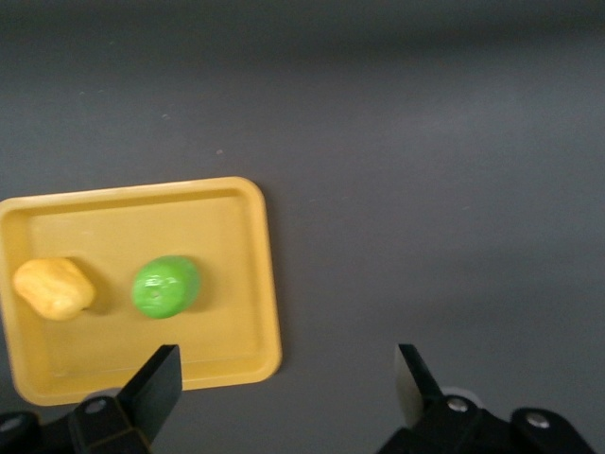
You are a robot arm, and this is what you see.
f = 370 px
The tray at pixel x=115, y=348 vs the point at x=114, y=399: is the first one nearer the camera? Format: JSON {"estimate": false}
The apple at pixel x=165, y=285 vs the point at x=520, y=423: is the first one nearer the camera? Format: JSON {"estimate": false}
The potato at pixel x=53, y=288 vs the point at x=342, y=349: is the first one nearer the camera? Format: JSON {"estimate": true}
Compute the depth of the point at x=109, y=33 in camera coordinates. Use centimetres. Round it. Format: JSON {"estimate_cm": 44}
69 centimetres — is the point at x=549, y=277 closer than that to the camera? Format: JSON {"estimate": true}
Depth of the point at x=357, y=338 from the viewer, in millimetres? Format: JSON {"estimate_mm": 497}
